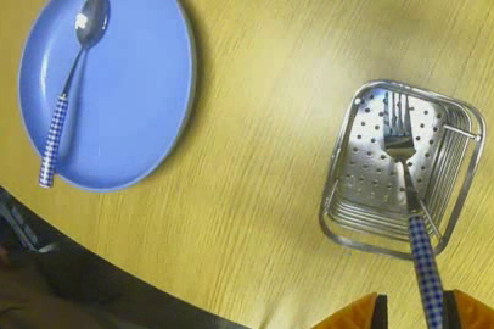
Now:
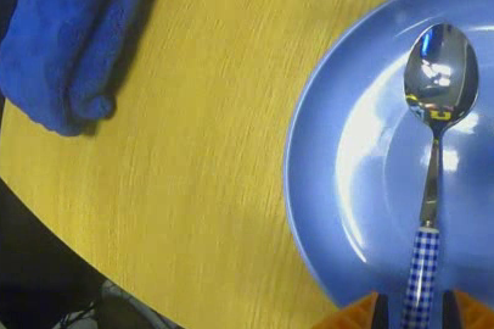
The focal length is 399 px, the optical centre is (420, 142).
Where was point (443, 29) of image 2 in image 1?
out of view
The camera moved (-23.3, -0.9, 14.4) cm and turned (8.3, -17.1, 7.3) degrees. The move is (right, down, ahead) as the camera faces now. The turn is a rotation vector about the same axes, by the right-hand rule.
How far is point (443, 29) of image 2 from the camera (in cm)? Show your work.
In image 1: out of view, so can't triangulate
Depth ~ 18.5 cm
